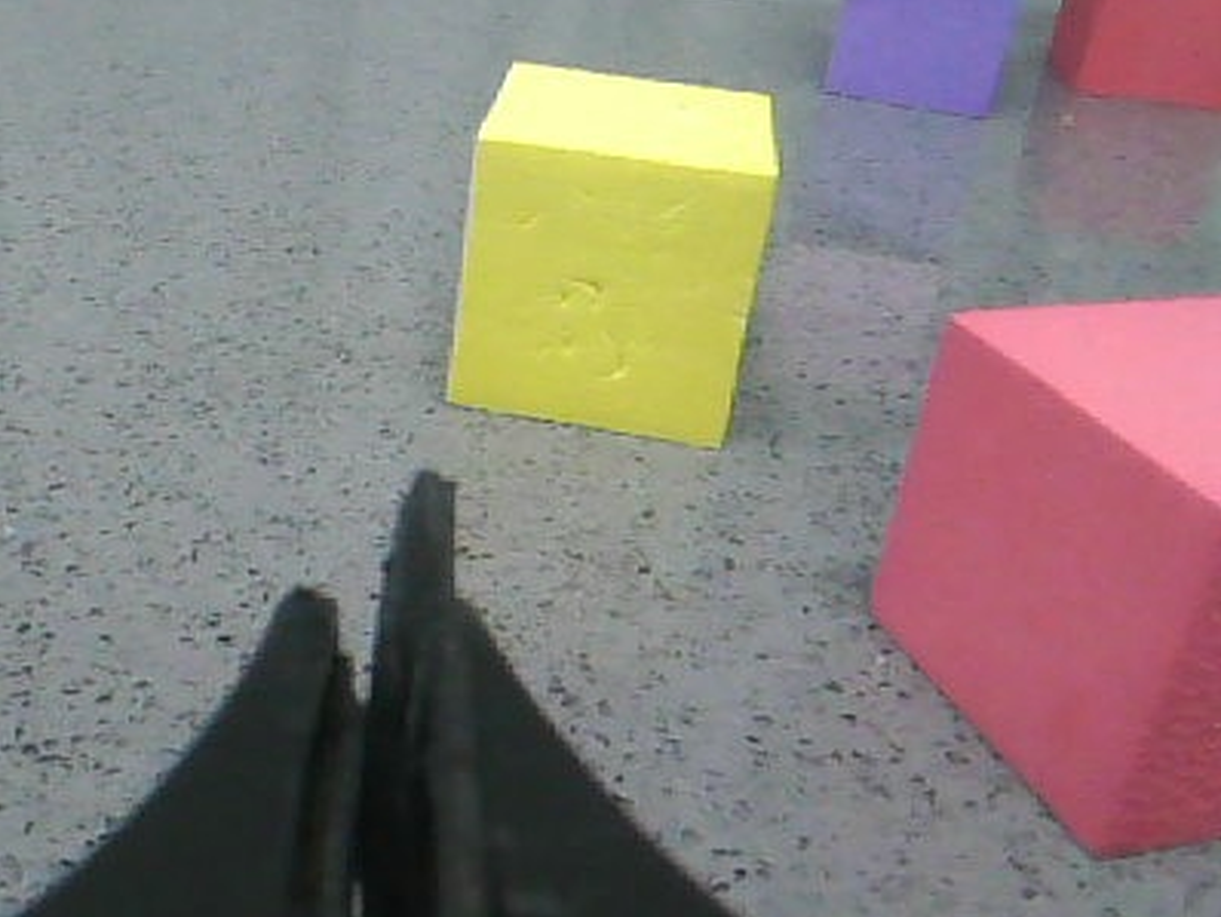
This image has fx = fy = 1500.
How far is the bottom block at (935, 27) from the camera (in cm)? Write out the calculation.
Physical size ≈ 6.1 cm
Endpoints: (840, 12), (1010, 40)
Size in the image = √((1010 − 840)² + (40 − 12)²) = 172 px
Depth = focal length × physical size ÷ size in the image = 1500 × 6.1 ÷ 172 = 53.2 cm
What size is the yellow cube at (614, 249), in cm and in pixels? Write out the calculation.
Physical size ≈ 8.0 cm
Endpoints: (591, 423), (638, 80)
Size in the image = √((638 − 591)² + (423 − 80)²) = 346 px
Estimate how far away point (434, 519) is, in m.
0.126
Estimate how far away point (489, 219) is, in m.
0.309
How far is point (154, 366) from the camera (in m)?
0.335
